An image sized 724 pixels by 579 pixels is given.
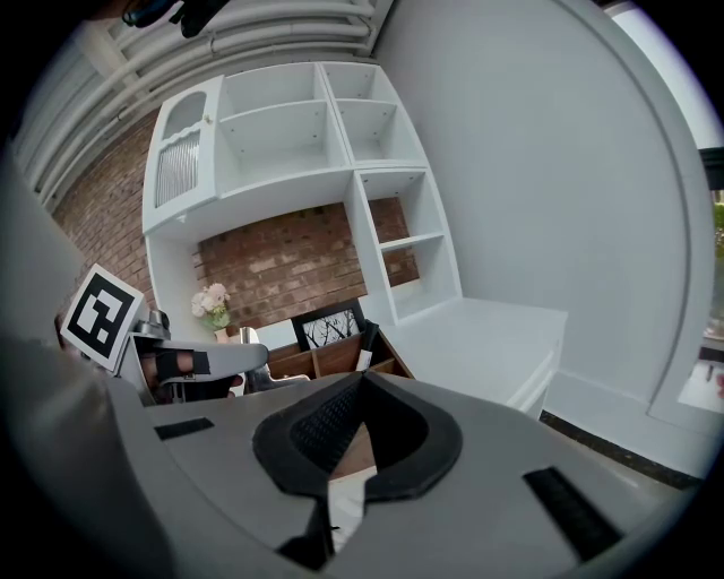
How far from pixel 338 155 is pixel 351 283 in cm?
52.7

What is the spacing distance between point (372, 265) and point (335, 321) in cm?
32.9

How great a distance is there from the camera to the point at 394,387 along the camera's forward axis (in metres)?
0.08

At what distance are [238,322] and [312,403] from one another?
0.82 metres

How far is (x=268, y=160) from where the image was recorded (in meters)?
0.60

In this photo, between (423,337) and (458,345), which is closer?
(458,345)

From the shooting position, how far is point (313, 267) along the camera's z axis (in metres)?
0.75

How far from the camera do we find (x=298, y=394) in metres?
0.08

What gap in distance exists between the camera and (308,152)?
25.22 inches

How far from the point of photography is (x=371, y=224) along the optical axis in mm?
490

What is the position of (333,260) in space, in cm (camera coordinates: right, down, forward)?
(-14.2, -12.5, 76.9)

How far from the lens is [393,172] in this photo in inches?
19.95

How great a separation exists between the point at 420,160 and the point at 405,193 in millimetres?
165

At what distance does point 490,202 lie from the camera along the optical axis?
0.57 metres

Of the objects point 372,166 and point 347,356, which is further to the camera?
point 372,166

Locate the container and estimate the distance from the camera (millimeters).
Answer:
[322, 359], 221 millimeters

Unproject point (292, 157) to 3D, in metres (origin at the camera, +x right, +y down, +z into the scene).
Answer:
(-0.322, -0.586, 0.626)

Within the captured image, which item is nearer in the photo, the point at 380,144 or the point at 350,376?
the point at 350,376
